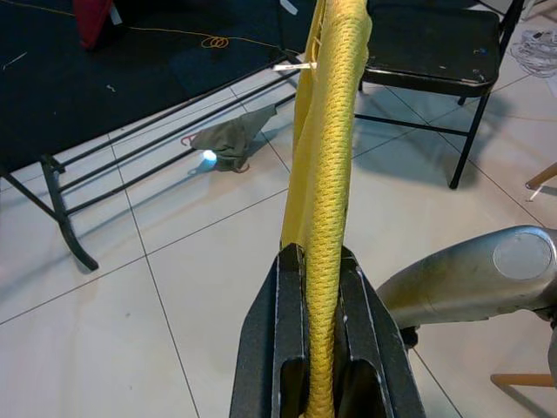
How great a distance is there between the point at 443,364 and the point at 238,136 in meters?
0.911

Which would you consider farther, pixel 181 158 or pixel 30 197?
pixel 181 158

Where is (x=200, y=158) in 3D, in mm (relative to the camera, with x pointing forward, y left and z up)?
(1269, 289, 172)

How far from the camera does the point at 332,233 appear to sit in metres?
0.077

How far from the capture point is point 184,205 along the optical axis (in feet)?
3.751

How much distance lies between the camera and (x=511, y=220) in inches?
41.88

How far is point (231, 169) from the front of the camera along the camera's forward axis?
48.77 inches

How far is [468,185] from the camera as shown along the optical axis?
1.146 metres

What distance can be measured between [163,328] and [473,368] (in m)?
0.781

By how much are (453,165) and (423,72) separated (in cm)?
43.4

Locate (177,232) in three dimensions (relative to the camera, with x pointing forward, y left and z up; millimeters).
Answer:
(1083, 317, -83)

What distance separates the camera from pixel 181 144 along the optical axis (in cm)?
128.3

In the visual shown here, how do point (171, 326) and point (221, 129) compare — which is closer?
point (171, 326)

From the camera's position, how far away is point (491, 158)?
121.3 centimetres

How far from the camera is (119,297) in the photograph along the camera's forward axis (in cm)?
96.6

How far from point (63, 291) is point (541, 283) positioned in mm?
1085

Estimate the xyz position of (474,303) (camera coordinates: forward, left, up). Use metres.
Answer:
(0.395, -0.219, -0.111)

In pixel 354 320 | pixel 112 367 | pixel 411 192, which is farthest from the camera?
pixel 411 192

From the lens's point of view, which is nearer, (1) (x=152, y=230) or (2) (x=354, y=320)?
(2) (x=354, y=320)

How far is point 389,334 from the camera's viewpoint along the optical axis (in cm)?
7.0

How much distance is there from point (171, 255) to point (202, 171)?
1.084 ft

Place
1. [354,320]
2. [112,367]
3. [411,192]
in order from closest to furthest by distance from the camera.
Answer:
1. [354,320]
2. [112,367]
3. [411,192]

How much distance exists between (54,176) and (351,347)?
1371 mm
